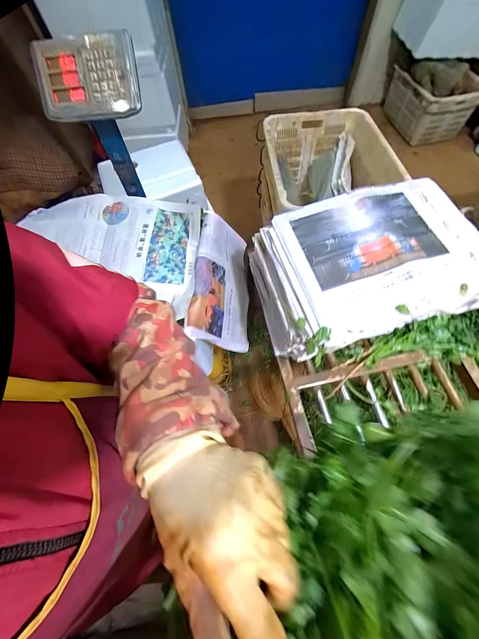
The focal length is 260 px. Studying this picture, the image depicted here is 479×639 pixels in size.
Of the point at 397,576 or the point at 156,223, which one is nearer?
the point at 397,576

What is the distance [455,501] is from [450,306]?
44.4cm

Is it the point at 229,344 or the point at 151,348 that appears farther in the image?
the point at 229,344

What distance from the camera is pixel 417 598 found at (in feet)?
0.467

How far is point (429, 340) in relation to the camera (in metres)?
0.614

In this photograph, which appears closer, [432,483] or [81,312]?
[432,483]

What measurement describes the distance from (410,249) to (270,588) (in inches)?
22.18

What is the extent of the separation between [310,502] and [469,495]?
0.367ft

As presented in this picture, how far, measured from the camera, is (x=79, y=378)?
24.4 centimetres

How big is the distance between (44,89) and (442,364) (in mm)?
1156

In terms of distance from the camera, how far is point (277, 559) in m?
0.148

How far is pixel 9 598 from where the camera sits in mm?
163

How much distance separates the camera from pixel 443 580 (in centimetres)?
15.2

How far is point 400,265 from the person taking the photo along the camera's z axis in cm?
49.5

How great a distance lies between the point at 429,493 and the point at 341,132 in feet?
5.033

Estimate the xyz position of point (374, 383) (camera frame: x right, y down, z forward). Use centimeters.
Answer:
(31.5, 14.9, 60.7)

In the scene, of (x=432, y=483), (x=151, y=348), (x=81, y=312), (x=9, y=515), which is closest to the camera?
(x=9, y=515)

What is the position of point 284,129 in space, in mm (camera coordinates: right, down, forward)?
(208, -887, 1215)

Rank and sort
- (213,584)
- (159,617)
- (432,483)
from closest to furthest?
1. (213,584)
2. (432,483)
3. (159,617)

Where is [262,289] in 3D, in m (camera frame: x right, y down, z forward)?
(0.059, -0.078, 0.665)

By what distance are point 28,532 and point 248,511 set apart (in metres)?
0.142

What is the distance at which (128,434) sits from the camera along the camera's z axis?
0.202m

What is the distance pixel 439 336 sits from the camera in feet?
2.006
